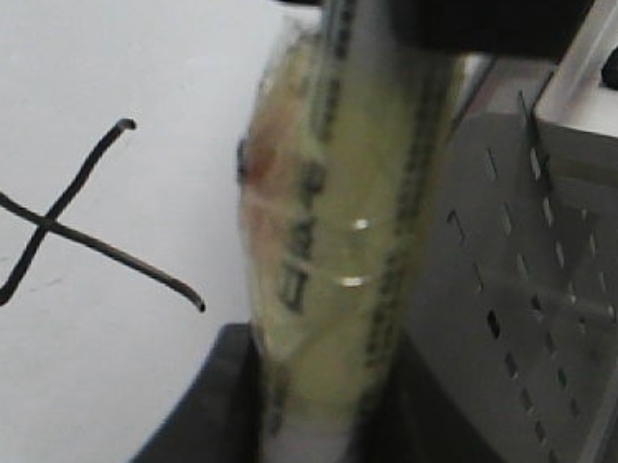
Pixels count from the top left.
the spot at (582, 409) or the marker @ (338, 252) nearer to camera marker @ (338, 252)
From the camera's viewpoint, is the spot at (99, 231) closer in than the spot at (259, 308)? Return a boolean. False
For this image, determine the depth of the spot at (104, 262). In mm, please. 199
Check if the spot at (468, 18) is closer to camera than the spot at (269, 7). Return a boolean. True
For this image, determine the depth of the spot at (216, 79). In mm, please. 219
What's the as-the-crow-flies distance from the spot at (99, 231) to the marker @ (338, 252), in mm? 131
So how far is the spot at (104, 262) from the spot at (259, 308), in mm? 116
